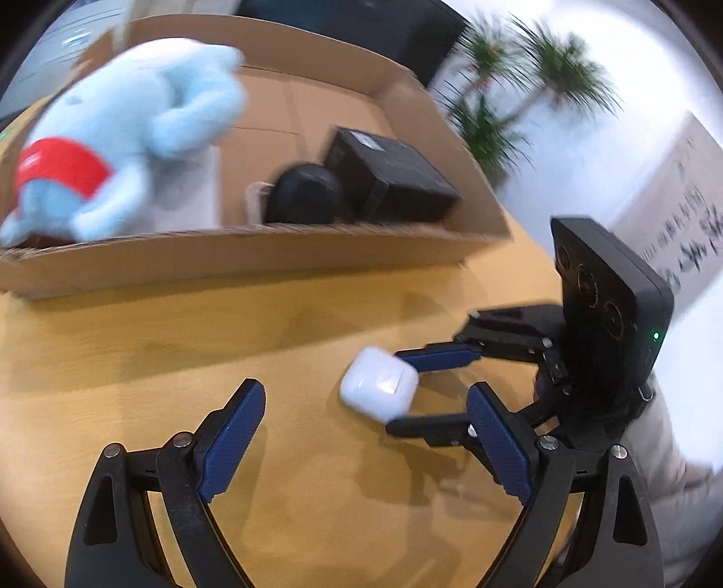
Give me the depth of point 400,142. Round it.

Somewhere near 11 inches.

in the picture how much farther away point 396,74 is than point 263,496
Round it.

Point 396,74 is farther by 10 inches.

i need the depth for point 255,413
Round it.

4 inches or so.

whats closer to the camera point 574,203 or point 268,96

Point 268,96 is the nearer one.

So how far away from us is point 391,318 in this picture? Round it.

Its depth is about 9 inches.

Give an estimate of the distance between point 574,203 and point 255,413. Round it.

About 85 inches, straight-line.

